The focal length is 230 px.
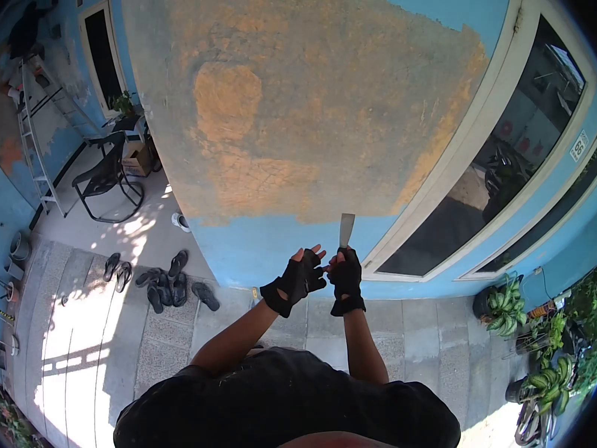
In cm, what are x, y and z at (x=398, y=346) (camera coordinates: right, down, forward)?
(79.5, 95.1, 149.8)

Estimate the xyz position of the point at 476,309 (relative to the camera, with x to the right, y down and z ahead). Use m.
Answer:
(1.833, 0.868, 1.697)

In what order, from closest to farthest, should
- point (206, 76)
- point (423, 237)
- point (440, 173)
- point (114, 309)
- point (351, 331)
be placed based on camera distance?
point (206, 76)
point (351, 331)
point (440, 173)
point (114, 309)
point (423, 237)

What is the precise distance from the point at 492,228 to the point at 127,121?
303.3 cm

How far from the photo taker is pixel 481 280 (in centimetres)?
145.5

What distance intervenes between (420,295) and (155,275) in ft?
6.907

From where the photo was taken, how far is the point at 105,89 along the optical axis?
1621 mm

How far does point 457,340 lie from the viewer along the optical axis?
1547 mm

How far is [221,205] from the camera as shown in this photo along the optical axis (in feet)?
2.577

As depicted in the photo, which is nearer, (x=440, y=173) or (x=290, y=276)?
(x=290, y=276)

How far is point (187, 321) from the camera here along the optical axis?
140.1 cm

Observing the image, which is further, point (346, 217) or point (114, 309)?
point (114, 309)

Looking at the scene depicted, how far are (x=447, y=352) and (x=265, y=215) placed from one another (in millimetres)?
1993

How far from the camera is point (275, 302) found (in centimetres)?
50.1

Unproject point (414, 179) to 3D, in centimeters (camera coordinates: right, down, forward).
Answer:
(36.3, -13.5, 64.0)

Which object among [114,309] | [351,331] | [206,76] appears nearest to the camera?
[206,76]

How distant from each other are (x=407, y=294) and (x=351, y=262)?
135.8 centimetres

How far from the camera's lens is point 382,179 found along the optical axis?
2.144 feet

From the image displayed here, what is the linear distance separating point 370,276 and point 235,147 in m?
1.031

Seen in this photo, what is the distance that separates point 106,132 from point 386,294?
3116 mm

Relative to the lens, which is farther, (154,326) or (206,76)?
(154,326)

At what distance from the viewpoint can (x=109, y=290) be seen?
1.348 meters

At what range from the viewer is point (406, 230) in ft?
2.905
